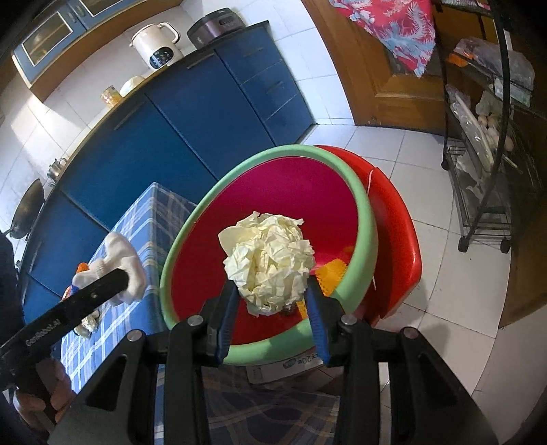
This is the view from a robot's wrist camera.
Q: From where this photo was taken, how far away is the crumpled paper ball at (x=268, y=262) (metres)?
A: 0.111
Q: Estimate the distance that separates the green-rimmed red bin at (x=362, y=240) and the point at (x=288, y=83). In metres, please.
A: 1.222
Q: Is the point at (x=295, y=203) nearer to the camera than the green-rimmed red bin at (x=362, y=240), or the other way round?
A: green-rimmed red bin at (x=362, y=240)
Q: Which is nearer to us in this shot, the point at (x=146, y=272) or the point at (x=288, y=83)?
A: point at (x=146, y=272)
